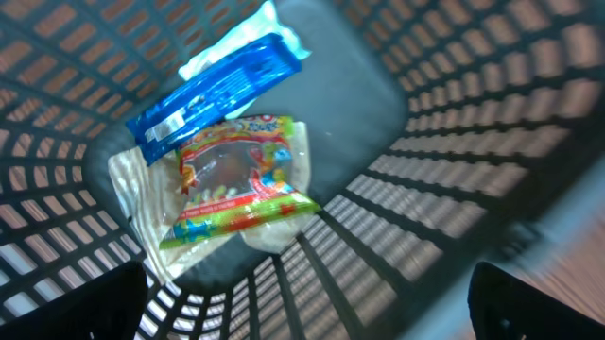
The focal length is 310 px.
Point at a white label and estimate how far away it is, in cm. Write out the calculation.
Position in the image: (173, 123)
Edge pixels: (147, 140), (182, 117)
Size in the image = √((182 - 147)² + (140 - 117)²) = 42 px
Physical size ≈ 4.7 cm
Depth = focal length · physical size / size in the image = 310 · 4.7 / 42 = 34.7 cm
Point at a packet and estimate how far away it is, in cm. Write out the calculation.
Position in the image: (236, 157)
Edge pixels: (214, 126), (240, 230)
Size in the image = √((240 - 214)² + (230 - 126)²) = 107 px
Physical size ≈ 11.8 cm
Depth = focal length · physical size / size in the image = 310 · 11.8 / 107 = 34.2 cm
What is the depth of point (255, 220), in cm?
31.6
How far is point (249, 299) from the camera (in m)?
0.304
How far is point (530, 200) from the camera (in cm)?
16.0
